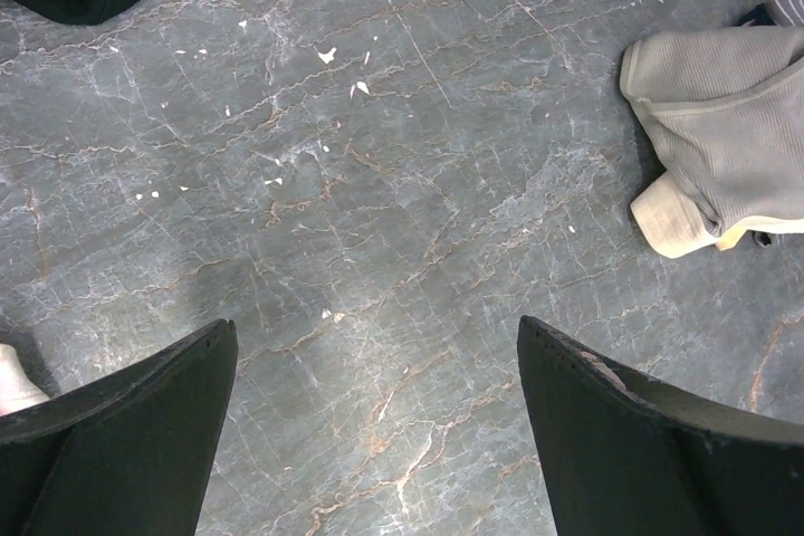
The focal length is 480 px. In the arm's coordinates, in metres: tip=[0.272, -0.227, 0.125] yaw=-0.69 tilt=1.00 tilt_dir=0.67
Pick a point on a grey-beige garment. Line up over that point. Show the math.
Grey-beige garment: pixel (734, 92)
Going straight down, the gripper lands at: (311, 322)
Error right in the image ≈ 0.260 m
Error up in the image ≈ 0.142 m
Image right, in the arm's axes = (cos(yaw), sin(yaw)) = (cos(-0.69), sin(-0.69)) = (0.771, -0.637)
Image up, in the arm's axes = (-sin(yaw), cos(yaw)) = (0.637, 0.771)
Move = error right × image right + error up × image up = 0.260 × (0.771, -0.637) + 0.142 × (0.637, 0.771) = (0.291, -0.056) m
Target = tip + move = (0.272, -0.227) + (0.291, -0.056) = (0.563, -0.283) m
Distance to move = √(0.291² + (-0.056)²) = 0.296 m
Lined up before moving (within 0.02 m)? 0.296 ≥ 0.02, so no
